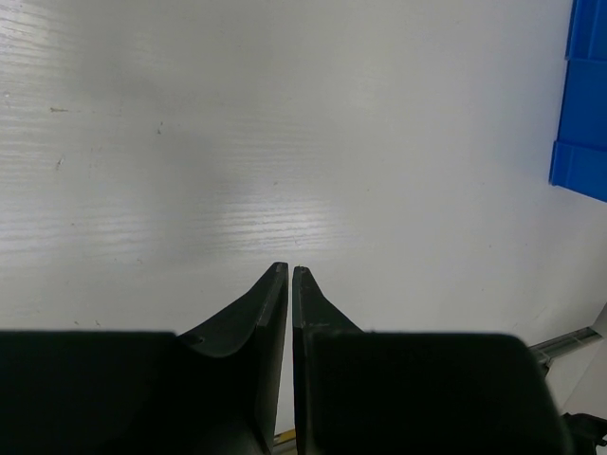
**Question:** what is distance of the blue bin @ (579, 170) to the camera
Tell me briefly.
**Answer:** Roughly 0.363m from the viewpoint.

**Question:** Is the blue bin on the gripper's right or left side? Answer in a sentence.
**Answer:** The answer is right.

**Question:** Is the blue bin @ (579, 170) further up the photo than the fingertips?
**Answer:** Yes.

